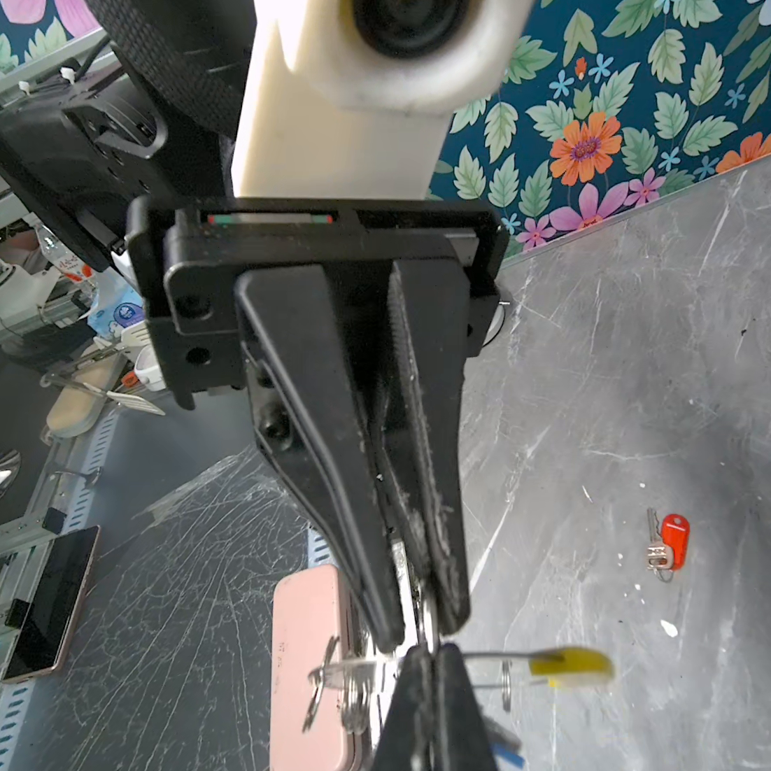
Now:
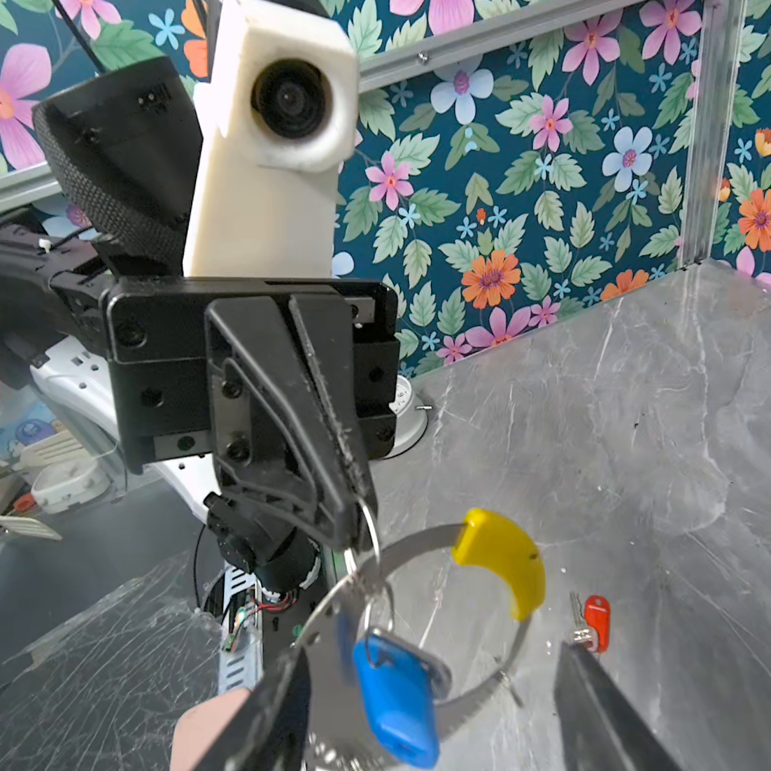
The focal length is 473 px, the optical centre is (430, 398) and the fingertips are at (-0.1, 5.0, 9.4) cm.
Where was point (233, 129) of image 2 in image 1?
[305, 61]
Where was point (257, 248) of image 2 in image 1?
[333, 172]
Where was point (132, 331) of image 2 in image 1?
[196, 301]
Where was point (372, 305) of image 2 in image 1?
[475, 245]
